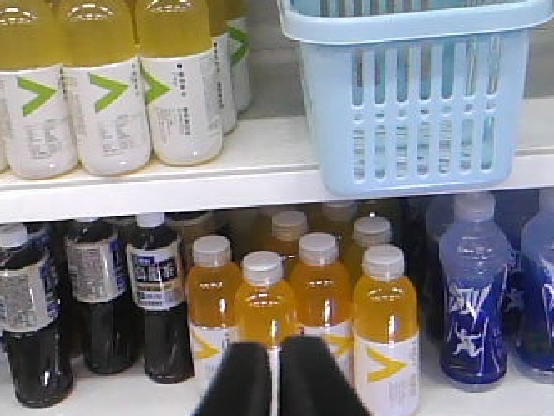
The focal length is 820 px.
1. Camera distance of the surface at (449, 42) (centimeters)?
58.5 cm
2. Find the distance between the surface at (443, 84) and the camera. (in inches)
23.8 in
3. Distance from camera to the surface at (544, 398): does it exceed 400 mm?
yes
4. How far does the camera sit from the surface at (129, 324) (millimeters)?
945 mm
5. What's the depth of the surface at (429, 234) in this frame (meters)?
0.910 m
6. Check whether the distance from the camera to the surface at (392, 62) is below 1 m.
yes
